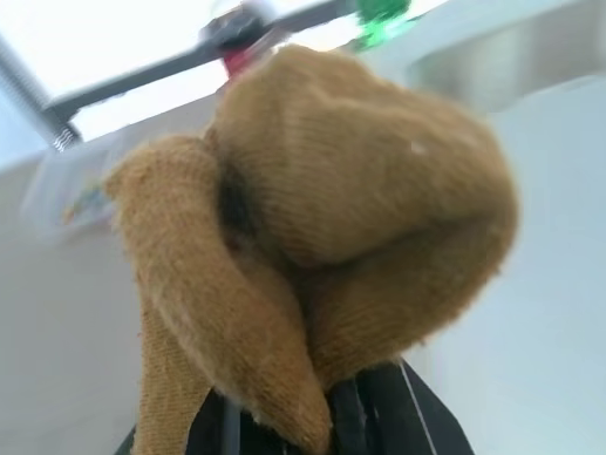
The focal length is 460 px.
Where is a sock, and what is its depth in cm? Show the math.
Pixel: (320, 246)
Endpoints: (127, 155), (359, 371)
Size in the image = sqrt((359 - 127)^2 + (371 - 155)^2) = 317 px
Real size: about 4.7 cm
Distance from the camera = focal length * real size / size in the image = 460 * 4.7 / 317 = 6.8 cm
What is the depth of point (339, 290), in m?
0.065
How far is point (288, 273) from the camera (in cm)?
6.9
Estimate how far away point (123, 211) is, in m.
0.065
